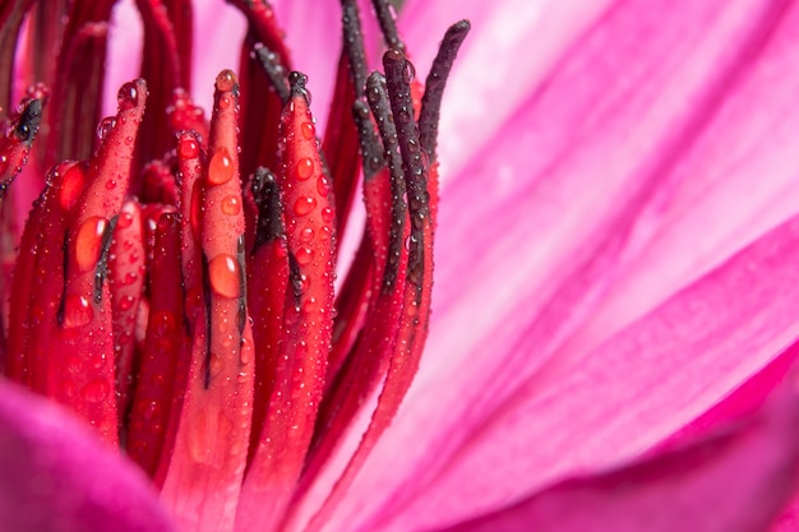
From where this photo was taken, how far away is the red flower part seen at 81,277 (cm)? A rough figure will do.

9 centimeters.

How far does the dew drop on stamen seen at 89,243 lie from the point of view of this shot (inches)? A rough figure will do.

3 inches.

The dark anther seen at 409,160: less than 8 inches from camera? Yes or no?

Yes.

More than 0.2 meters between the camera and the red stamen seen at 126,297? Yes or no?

No.

